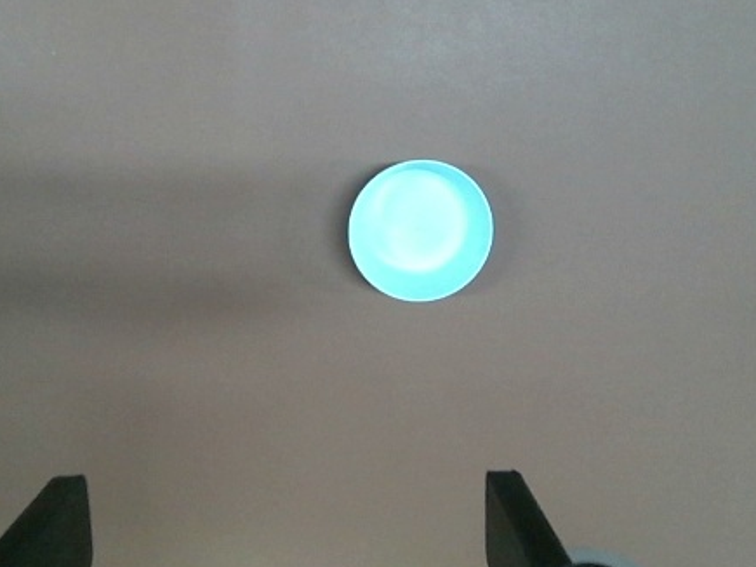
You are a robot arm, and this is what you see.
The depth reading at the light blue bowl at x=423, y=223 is 58.6 cm.
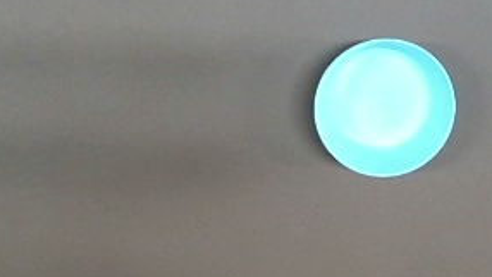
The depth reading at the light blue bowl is 59.4 cm.
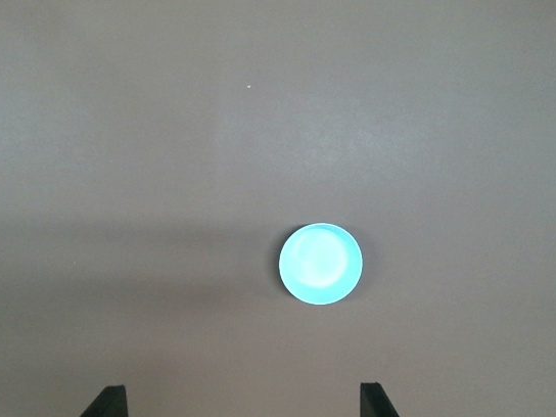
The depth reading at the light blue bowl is 59.9 cm.
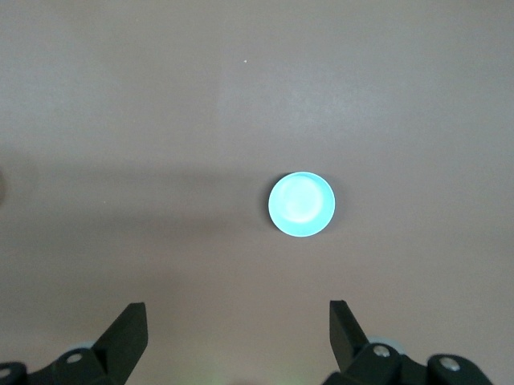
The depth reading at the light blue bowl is 58.8 cm.
